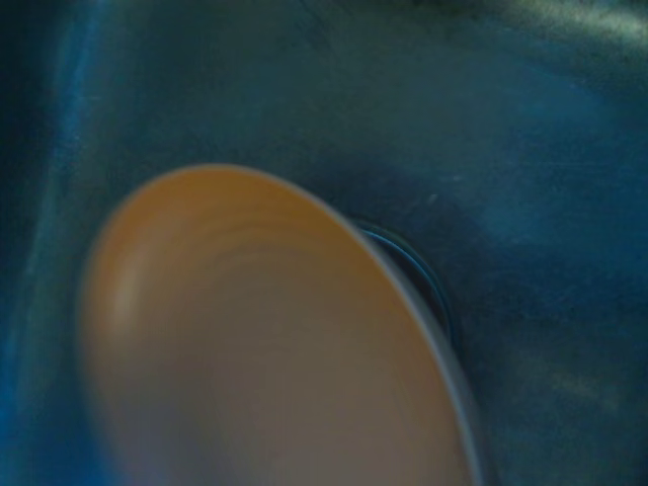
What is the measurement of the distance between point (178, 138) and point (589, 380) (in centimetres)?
23.0

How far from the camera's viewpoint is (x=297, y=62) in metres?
0.296

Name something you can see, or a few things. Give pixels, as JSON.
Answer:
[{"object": "plate", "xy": [262, 343]}]

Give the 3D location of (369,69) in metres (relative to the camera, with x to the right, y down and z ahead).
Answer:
(0.017, -0.083, 0.286)

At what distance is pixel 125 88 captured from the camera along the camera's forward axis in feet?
1.068

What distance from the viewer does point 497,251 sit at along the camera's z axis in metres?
0.272

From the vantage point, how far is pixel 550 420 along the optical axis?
0.270 m

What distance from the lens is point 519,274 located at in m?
0.270

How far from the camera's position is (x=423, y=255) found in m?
0.281

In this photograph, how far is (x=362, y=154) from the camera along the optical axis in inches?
11.37

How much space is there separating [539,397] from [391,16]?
7.28 inches

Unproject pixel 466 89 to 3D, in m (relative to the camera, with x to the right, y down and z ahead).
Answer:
(0.060, -0.070, 0.273)

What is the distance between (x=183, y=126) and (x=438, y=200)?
13.9 centimetres

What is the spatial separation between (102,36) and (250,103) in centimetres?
9.2

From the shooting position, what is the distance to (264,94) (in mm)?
303
